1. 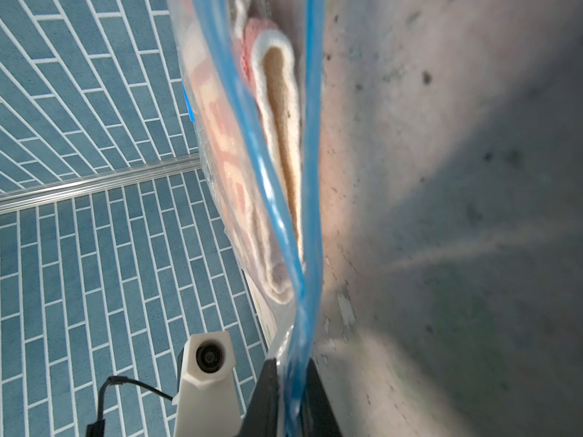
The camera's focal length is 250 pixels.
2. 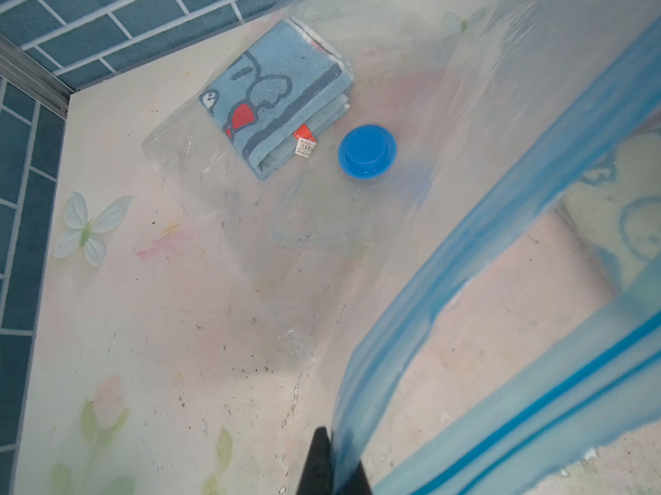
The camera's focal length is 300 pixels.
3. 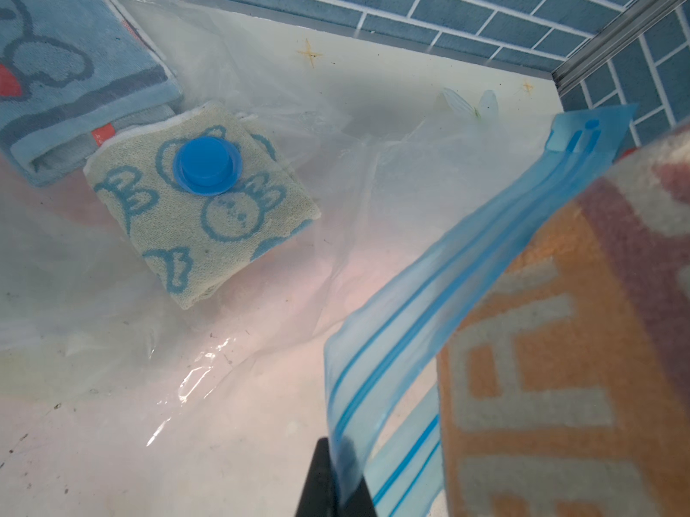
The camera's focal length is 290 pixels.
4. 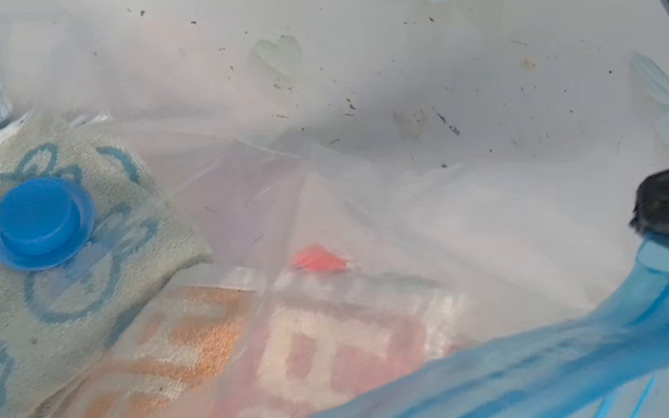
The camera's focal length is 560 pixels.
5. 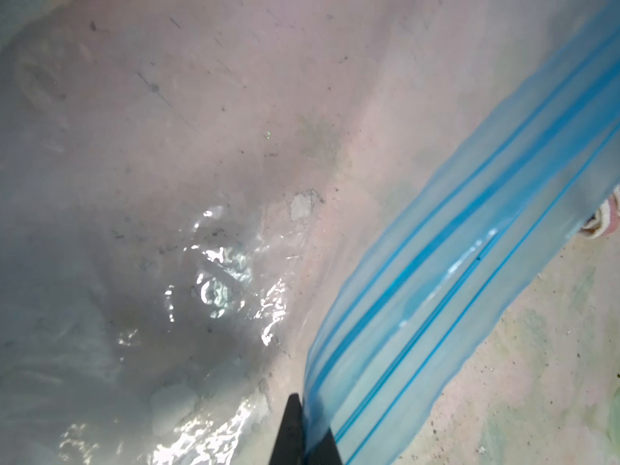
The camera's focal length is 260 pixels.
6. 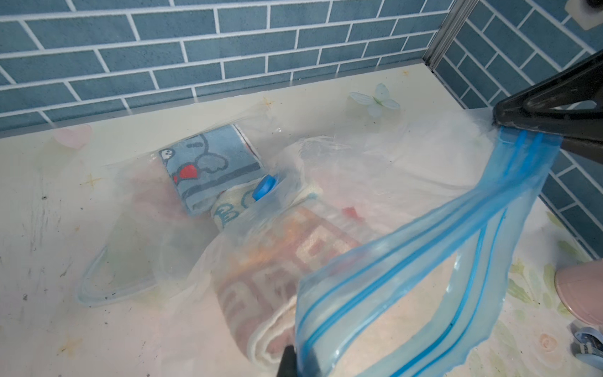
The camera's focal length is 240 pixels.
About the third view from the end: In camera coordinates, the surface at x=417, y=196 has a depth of 407 millimetres.
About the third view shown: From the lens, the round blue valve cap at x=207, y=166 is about 230 millimetres away.
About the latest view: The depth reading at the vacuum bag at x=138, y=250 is 322 millimetres.
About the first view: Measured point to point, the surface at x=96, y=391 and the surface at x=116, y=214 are 394 millimetres apart.
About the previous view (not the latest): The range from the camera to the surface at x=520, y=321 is 183 millimetres.
